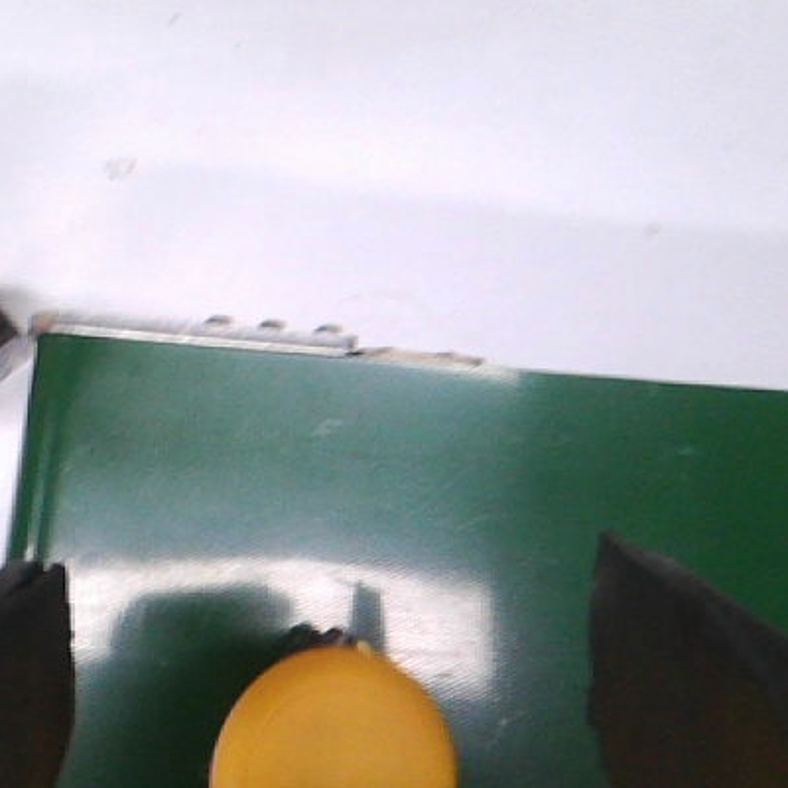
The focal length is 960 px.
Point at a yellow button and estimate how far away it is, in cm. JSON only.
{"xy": [333, 777], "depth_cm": 15.9}
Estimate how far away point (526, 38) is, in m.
0.34
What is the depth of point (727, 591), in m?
0.24
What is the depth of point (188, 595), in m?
0.23
